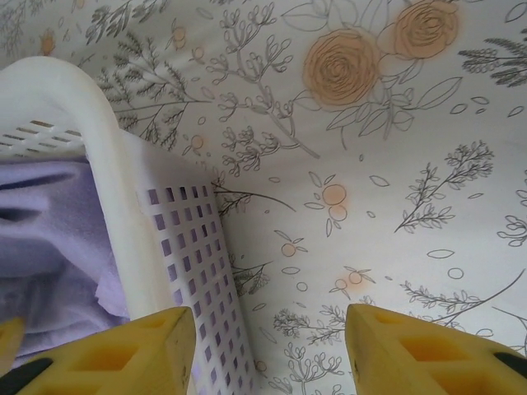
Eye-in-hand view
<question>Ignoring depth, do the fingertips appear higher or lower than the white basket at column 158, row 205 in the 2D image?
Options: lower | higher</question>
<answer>lower</answer>
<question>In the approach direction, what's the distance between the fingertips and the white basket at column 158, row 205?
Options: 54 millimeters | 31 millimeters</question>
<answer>54 millimeters</answer>
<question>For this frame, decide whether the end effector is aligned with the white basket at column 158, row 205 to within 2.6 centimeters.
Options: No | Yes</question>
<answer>No</answer>
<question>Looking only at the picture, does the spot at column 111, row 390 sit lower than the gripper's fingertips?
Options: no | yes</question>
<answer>yes</answer>
